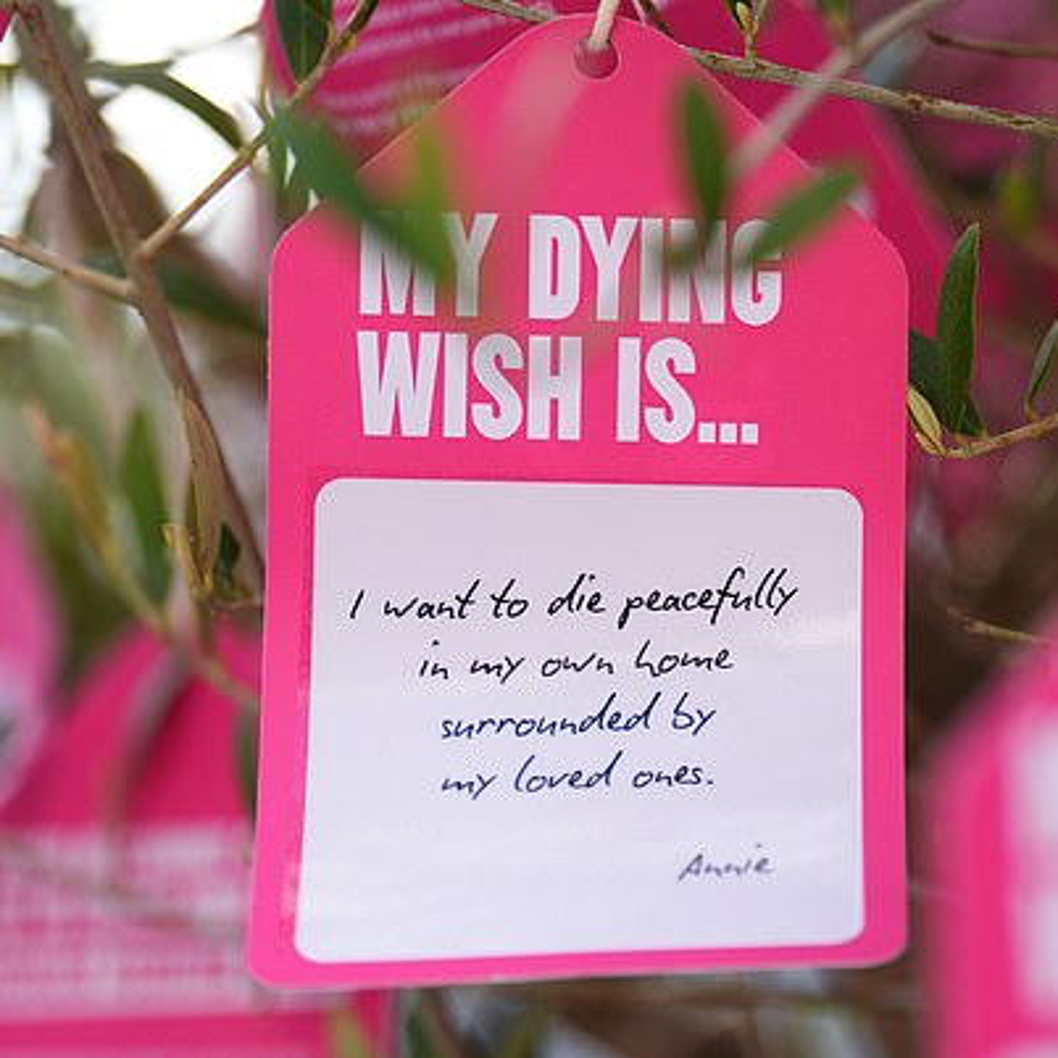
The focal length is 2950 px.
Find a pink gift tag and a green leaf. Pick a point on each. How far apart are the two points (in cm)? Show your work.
Pink gift tag: pixel (582, 564), depth ≈ 44.5 cm
Green leaf: pixel (959, 335), depth ≈ 46.0 cm
Offset across the image ≈ 6.8 cm
Depth offset = 46.0 − 44.5 = 1.5 cm
Total distance = √(offset across the image² + depth offset²) = √(6.8² + 1.5²) = 7.0 cm
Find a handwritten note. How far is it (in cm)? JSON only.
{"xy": [582, 717], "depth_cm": 44.4}
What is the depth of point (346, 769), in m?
0.437
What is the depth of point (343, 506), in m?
0.441
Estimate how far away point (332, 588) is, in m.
0.440
